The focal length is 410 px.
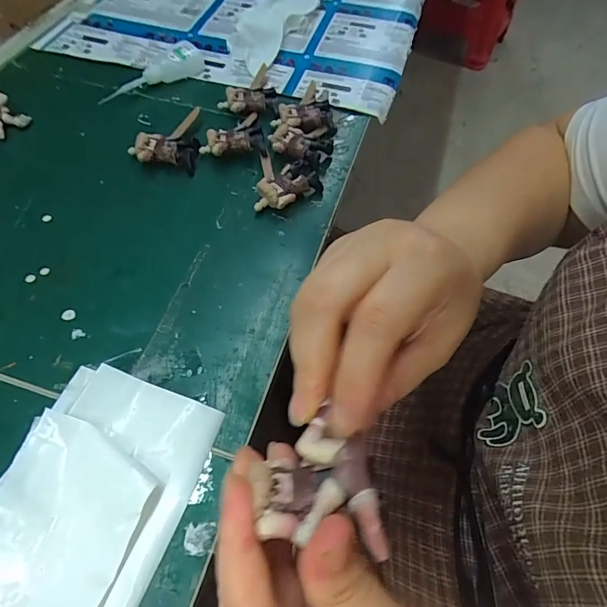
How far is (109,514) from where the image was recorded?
0.731ft

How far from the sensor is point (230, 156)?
1.229 feet

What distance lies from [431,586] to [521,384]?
0.475ft

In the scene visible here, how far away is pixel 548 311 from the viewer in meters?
0.25

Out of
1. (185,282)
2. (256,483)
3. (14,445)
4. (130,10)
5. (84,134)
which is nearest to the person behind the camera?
(256,483)

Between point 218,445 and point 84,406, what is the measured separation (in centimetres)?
8.4

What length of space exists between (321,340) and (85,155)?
1.113ft

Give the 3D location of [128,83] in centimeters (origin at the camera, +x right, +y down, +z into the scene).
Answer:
(-18.1, -22.7, 42.3)

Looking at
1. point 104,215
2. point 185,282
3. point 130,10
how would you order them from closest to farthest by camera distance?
point 185,282 → point 104,215 → point 130,10

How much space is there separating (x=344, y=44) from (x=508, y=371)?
42.9 cm

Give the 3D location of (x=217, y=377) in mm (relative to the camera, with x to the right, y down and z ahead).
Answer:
(-58, 49, 274)

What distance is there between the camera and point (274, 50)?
457mm

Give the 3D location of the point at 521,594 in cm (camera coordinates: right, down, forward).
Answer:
(12.6, 16.8, 23.7)

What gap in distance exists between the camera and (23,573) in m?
0.21

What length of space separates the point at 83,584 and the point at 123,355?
0.13 meters

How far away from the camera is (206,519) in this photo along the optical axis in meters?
0.23

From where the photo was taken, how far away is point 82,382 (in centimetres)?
26.6

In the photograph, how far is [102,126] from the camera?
40.0 cm

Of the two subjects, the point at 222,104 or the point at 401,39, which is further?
the point at 401,39

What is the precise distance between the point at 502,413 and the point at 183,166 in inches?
12.76

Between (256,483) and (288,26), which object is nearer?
(256,483)

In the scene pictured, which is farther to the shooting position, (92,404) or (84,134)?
(84,134)

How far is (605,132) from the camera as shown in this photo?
0.28 metres
